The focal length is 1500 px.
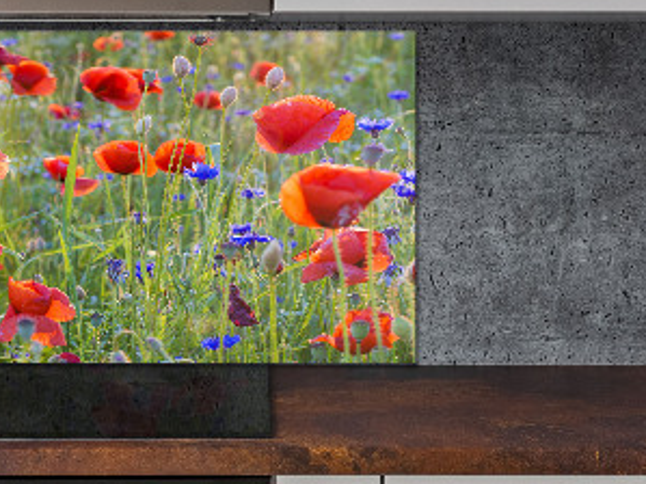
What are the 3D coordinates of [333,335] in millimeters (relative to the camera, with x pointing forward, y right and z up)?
(2455, 17, -153)

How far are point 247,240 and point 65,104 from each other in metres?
0.37

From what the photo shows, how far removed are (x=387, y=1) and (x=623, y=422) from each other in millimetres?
641

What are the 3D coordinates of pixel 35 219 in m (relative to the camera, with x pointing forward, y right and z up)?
(2.45, -0.47, 0.04)

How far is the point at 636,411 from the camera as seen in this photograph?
2011 mm

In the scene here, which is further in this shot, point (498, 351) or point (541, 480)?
point (498, 351)

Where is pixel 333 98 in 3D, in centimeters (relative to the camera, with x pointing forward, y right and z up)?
(243, 2, 23)

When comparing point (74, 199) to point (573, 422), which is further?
point (74, 199)

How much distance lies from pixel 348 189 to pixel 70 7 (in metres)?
0.61

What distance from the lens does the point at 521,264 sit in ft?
8.02

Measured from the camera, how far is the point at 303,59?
2.43 metres

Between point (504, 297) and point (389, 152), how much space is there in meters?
0.30

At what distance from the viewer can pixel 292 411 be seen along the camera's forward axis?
2010 mm

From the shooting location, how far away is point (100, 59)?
7.99 feet

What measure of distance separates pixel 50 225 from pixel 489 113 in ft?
2.42

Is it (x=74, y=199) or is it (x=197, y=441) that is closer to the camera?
(x=197, y=441)

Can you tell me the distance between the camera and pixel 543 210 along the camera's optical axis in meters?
2.44

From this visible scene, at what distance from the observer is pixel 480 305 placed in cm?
244

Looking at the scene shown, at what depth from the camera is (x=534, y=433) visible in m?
1.86

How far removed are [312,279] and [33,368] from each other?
18.6 inches

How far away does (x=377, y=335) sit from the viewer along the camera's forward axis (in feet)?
8.05
